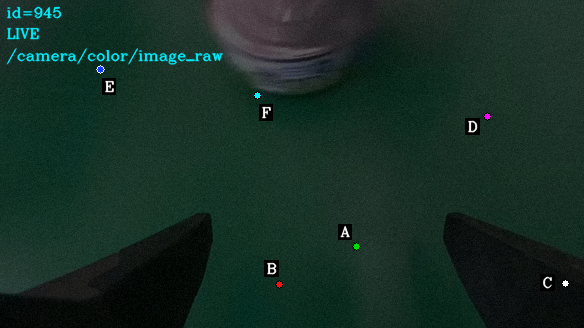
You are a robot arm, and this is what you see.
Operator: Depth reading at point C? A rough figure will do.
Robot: 61 mm
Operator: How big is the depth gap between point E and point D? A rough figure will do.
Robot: 32 mm
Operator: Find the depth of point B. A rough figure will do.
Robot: 138 mm
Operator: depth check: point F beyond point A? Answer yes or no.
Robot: yes
